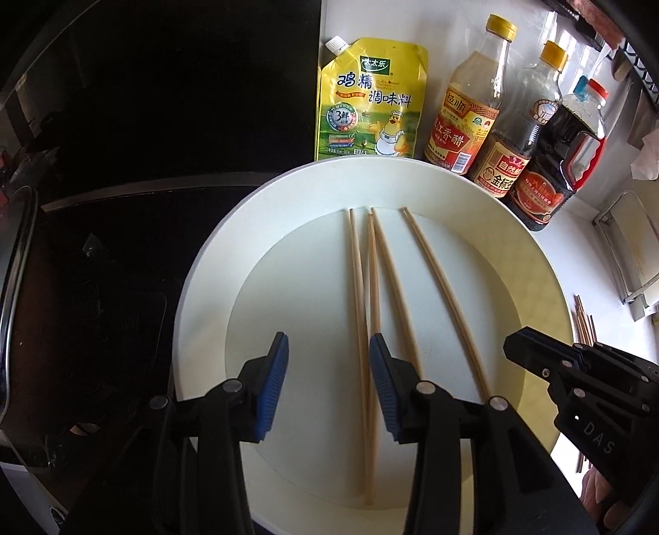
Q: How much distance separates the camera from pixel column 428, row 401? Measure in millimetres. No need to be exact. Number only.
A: 70
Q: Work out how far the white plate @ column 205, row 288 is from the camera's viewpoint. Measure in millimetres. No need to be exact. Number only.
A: 145
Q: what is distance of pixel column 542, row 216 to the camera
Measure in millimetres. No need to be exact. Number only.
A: 258
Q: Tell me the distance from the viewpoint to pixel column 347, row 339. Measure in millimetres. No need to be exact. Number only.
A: 180
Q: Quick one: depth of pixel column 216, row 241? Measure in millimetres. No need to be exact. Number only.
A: 148
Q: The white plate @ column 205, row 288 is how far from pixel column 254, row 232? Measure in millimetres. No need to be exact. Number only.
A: 59
